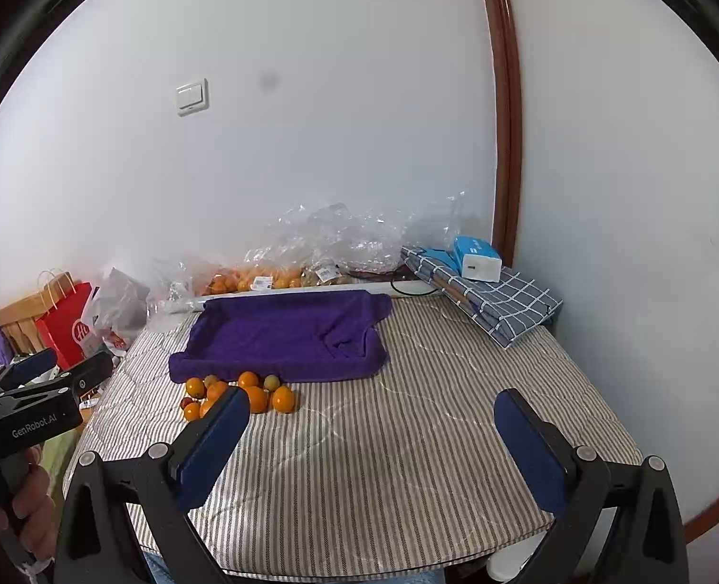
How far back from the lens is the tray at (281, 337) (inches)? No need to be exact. approx. 21in
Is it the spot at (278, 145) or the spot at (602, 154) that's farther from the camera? the spot at (278, 145)
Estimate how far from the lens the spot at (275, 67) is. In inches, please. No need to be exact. approx. 21in
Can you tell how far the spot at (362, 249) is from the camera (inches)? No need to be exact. approx. 27in
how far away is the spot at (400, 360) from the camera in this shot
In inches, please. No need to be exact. approx. 18in
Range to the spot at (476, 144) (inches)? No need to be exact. approx. 26in
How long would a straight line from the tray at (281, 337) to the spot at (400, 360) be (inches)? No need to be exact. approx. 9in
